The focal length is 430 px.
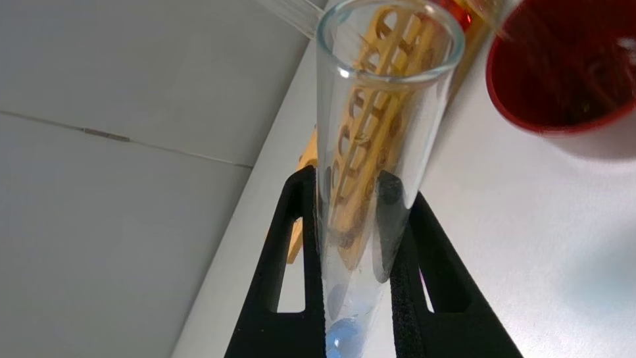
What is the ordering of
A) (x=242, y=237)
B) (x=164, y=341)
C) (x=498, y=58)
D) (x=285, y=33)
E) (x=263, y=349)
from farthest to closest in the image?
(x=164, y=341), (x=242, y=237), (x=285, y=33), (x=498, y=58), (x=263, y=349)

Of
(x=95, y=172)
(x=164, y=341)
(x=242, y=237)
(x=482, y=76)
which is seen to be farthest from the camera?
(x=164, y=341)

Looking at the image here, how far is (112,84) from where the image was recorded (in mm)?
421

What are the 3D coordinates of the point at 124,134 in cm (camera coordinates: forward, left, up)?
(45.0, 20.6, 4.7)

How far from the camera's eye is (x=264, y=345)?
2.91 inches

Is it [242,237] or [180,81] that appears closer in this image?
[180,81]

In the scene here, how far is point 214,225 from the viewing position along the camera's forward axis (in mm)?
569

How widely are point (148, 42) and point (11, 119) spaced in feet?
0.473

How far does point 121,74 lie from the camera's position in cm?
42.1

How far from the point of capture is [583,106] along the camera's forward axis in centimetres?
25.3

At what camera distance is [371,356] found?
0.361 metres

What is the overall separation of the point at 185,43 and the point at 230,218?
24.0cm

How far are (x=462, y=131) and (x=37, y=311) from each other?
0.506 m

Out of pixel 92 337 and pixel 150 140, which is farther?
pixel 92 337

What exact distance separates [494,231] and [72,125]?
0.397 m

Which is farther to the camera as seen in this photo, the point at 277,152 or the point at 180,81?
the point at 277,152

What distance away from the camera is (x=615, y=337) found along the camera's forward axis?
23.8 cm

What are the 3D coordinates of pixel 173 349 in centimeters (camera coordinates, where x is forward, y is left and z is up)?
(62.9, 21.9, -26.0)

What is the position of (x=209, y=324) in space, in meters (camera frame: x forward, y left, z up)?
(0.566, 0.148, -0.197)

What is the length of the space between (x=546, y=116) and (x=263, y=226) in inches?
13.51

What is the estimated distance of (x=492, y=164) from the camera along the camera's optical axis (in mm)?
313

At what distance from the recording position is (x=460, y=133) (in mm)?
338

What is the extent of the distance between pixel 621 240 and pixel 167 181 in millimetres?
440
